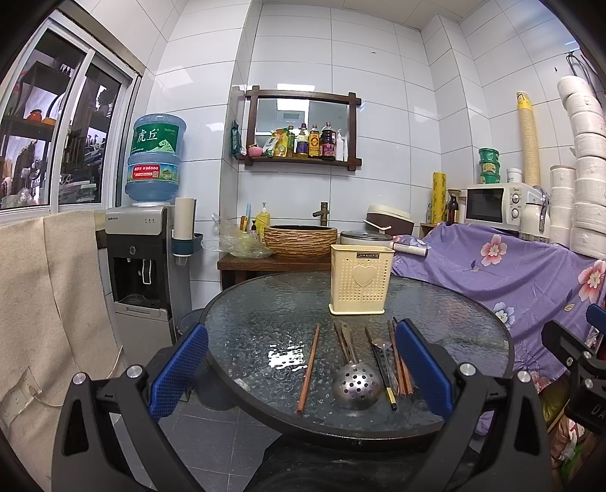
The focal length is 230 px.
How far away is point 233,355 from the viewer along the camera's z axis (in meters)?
0.354

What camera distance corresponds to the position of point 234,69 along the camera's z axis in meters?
0.915

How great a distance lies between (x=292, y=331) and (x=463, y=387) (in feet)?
1.365

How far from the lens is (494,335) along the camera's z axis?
0.375 meters

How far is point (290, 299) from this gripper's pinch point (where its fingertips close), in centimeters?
50.1

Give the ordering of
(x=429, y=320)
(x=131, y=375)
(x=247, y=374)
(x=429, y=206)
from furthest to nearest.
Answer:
(x=429, y=206)
(x=429, y=320)
(x=247, y=374)
(x=131, y=375)

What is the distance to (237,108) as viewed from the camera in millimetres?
1146

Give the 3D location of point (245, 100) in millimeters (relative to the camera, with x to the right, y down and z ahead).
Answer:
(-393, -1062, 1302)

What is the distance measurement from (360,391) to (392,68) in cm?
210.9

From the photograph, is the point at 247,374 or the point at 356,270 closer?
the point at 247,374

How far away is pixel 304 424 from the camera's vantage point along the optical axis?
0.219m

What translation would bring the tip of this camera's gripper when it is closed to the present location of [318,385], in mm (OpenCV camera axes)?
(23, 151, 164)

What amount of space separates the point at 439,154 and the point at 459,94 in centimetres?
55.2

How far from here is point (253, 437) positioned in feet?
2.582

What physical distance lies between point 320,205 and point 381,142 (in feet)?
2.140

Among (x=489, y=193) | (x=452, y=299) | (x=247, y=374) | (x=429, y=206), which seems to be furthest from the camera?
(x=429, y=206)

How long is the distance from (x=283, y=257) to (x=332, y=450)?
97.8cm

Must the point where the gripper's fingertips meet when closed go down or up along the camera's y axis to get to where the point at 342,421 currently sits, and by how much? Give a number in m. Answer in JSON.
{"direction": "down", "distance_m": 0.165}

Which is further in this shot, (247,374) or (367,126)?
(367,126)

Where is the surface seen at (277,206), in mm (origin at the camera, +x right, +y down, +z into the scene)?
(-161, -314, 1468)

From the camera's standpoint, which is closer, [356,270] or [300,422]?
[300,422]

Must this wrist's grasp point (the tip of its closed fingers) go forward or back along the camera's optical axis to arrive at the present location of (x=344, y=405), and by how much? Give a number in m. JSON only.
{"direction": "forward", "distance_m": 0.121}

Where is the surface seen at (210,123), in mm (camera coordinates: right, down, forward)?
(-459, -657, 958)

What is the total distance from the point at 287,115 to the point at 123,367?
179.8 cm

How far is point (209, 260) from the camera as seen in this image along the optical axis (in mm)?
1087

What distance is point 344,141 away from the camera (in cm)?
138.0

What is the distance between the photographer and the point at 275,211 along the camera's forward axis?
4.830 ft
